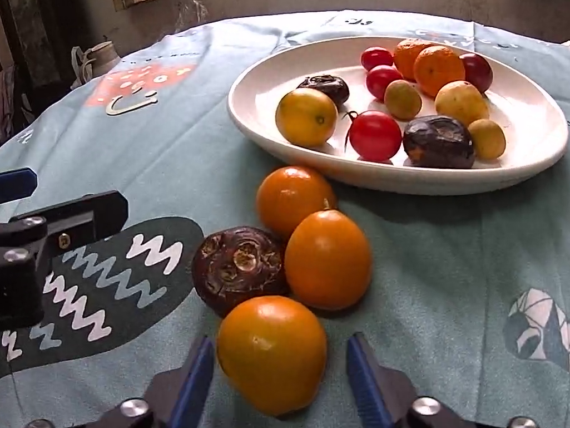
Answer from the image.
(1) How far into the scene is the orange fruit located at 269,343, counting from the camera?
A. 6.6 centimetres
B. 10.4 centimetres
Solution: B
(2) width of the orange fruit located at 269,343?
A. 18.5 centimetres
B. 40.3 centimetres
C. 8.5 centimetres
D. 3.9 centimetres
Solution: D
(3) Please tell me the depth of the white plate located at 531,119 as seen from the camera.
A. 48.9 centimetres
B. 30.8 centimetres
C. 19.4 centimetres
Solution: C
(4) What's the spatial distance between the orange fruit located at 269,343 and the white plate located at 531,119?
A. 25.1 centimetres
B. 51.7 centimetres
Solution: A
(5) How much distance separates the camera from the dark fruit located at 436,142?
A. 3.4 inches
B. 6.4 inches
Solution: B
